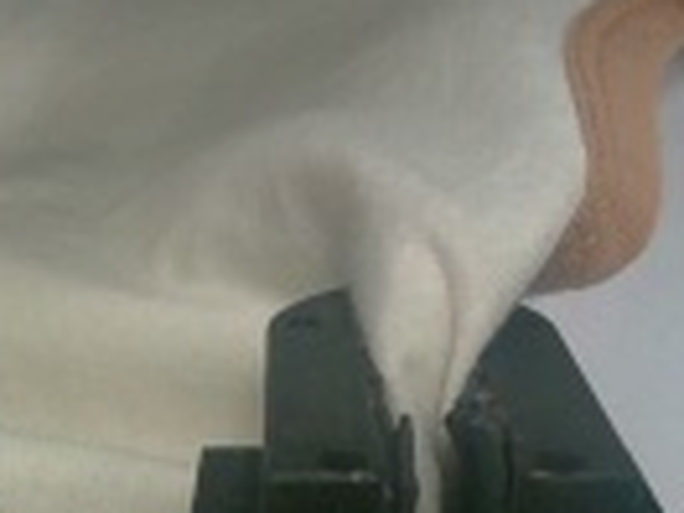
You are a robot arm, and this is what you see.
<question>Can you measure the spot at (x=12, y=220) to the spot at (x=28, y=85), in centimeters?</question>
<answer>I get 3.2 cm.</answer>
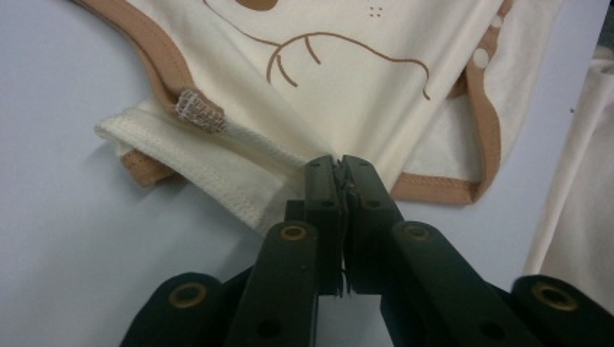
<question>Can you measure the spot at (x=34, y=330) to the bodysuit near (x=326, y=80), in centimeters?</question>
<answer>I get 12.3 cm.</answer>
